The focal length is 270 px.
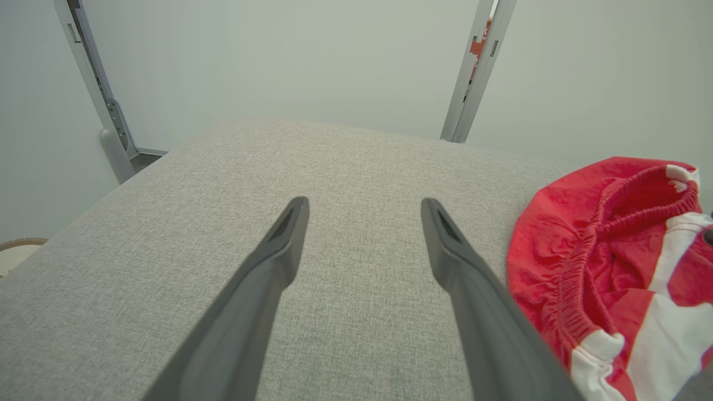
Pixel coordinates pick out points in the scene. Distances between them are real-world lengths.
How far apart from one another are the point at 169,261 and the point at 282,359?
0.397 ft

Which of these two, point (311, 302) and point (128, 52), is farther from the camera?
point (128, 52)

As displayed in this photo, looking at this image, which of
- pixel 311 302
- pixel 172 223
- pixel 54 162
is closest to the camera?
pixel 311 302

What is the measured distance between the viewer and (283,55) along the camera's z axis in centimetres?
68.5

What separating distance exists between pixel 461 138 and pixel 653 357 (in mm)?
672

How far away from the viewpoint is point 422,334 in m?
0.180

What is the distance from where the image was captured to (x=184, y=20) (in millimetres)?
657

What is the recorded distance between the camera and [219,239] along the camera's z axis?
0.229m

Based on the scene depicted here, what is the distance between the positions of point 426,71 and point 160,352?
0.713 meters

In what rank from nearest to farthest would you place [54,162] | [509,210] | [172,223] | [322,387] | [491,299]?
1. [491,299]
2. [322,387]
3. [172,223]
4. [509,210]
5. [54,162]

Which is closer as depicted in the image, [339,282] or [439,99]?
[339,282]

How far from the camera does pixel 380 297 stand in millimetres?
198

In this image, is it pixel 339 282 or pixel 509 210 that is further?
pixel 509 210

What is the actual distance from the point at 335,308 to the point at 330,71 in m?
0.643

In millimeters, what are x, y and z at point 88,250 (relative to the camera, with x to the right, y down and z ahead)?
(-221, 49, 214)

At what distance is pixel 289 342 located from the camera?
0.171 m

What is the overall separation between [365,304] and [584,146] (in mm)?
843

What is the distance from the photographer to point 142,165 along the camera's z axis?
89.6cm

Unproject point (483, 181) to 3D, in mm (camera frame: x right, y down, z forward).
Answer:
(156, -12, 333)

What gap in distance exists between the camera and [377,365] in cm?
16.5

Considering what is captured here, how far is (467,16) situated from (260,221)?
642mm

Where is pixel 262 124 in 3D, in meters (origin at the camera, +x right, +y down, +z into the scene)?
(-0.153, -0.110, 0.441)

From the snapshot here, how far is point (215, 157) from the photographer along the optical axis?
0.338 metres
